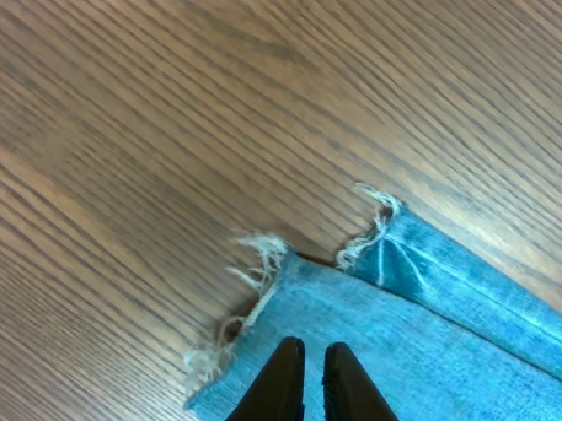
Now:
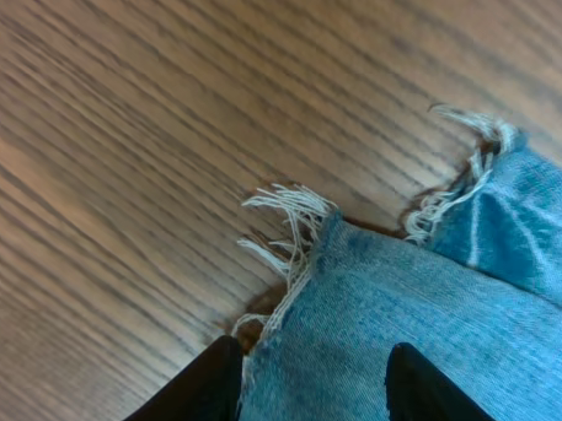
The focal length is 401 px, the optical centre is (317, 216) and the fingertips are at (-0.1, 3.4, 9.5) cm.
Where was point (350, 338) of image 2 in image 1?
[299, 332]
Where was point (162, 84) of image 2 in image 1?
[181, 164]
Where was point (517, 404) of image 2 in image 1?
[407, 376]
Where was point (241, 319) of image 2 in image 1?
[228, 320]
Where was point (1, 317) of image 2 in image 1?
[53, 320]
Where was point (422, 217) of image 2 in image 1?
[347, 254]
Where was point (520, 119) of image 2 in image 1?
[408, 193]
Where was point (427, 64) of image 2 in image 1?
[352, 158]
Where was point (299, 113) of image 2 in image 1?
[270, 185]
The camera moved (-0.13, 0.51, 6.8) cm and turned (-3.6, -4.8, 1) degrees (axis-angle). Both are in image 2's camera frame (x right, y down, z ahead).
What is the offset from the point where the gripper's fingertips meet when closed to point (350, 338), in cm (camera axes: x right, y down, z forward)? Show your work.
Match in image 1: (299, 332)
Lens distortion: small
With the camera's turn undone = (299, 332) rotated by (3.6, 4.8, -1) degrees = (334, 305)
Shift in y = 305 - 338 = -33 px
Pixels from centre = 305 - 216 = 89 px
Depth = (focal length × move down - pixels from centre × move ahead) / shift = (401 × 0.51 - 89 × 6.8) / (-33) = (204.51 - 605.2) / (-33) = -400.69 / (-33) = 12.1 cm
Right of the camera = (x - centre x) × depth / focal length = (350 - 317) × 12.1 / 401 = 1.0 cm
Down from the camera = (y - centre y) × depth / focal length = (338 - 216) × 12.1 / 401 = 3.7 cm
Offset = (right, down, depth) - fingertips = (1.0, 3.7, 12.1) - (-0.1, 3.4, 9.5) = (1.1, 0.3, 2.6) cm
Would closing now pinch that exact spot? no
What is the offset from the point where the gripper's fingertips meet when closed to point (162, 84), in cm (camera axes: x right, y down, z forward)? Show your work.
Match in image 1: (181, 164)
Lens distortion: small
With the camera's turn undone = (181, 164) rotated by (3.6, 4.8, -1) degrees = (215, 142)
Shift in y = 142 - 84 = 58 px
Pixels from centre = 142 - 216 = -74 px
Depth = (focal length × move down - pixels from centre × move ahead) / shift = (401 × 0.51 - (-74) × 6.8) / 58 = (204.51 - (-503.2)) / 58 = 707.71 / 58 = 12.2 cm
Right of the camera = (x - centre x) × depth / focal length = (162 - 317) × 12.2 / 401 = -4.7 cm
Down from the camera = (y - centre y) × depth / focal length = (84 - 216) × 12.2 / 401 = -4.0 cm
Offset = (right, down, depth) - fingertips = (-4.7, -4.0, 12.2) - (-0.1, 3.4, 9.5) = (-4.6, -7.4, 2.7) cm
Would closing now pinch that exact spot? no
